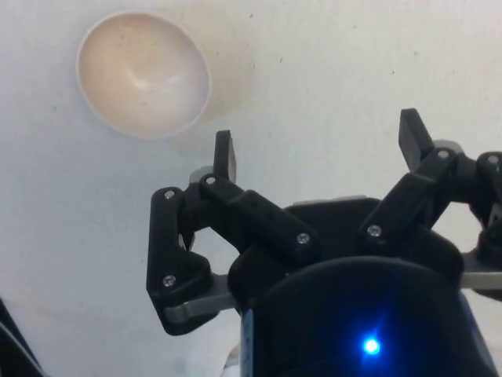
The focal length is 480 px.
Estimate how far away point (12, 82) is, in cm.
49.5
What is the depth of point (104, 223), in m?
0.614
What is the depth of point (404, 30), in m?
0.463
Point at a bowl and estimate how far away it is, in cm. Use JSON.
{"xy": [143, 72], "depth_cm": 48.3}
